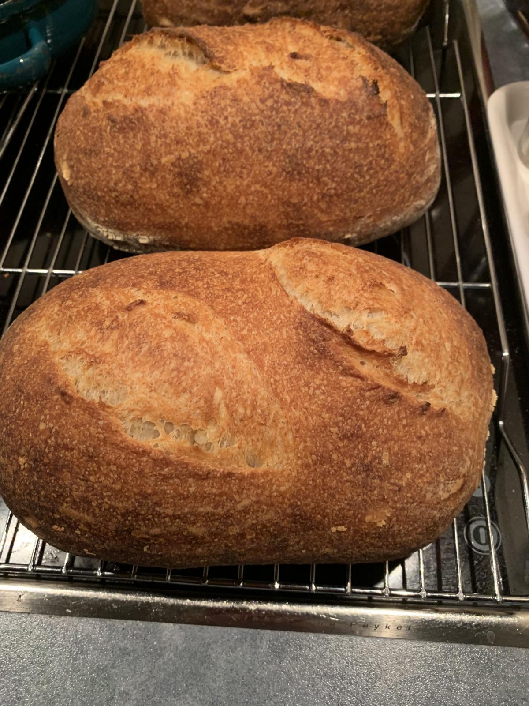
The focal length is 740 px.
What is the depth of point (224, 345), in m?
0.402
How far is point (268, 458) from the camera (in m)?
0.397
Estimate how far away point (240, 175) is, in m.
0.473
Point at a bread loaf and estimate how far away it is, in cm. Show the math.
Pixel: (247, 140)
Edge pixels: (55, 145), (436, 134)
Span in the image = √((436 - 55)² + (145 - 134)²) = 381 px
Real span ≈ 24.5 cm
Depth = focal length · real span / span in the image = 740 · 24.5 / 381 = 47.6 cm
